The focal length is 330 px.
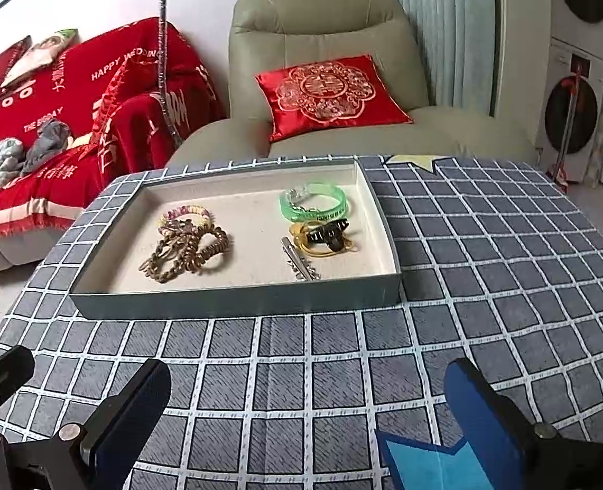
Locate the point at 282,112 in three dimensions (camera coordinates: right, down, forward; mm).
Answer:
(-57, -396, 915)

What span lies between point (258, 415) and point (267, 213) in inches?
9.14

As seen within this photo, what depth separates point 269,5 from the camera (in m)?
1.03

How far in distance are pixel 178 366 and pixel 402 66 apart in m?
1.28

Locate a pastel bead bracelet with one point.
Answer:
(186, 214)

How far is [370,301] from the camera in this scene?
24.3 centimetres

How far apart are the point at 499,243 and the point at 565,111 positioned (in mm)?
1545

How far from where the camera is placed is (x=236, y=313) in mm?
251

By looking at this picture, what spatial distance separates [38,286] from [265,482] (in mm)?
352

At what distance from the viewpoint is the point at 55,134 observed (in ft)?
3.81

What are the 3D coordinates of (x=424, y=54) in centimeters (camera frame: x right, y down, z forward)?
(51.6, -82.6, 114.8)

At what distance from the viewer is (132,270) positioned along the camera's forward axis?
30.7 centimetres

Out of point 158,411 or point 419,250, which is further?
point 419,250

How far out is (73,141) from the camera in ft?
4.06

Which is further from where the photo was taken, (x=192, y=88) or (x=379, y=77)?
(x=192, y=88)

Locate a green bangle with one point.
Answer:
[314, 202]

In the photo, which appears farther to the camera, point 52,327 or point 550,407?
point 52,327

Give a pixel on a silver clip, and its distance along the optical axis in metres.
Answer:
[298,260], 0.292 metres

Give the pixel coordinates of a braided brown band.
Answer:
(170, 260)

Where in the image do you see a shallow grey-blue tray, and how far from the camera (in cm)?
(231,303), 24.2 cm

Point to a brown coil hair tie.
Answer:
(213, 247)

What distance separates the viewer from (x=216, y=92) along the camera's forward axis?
5.054 ft

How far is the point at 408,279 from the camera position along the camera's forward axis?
270mm
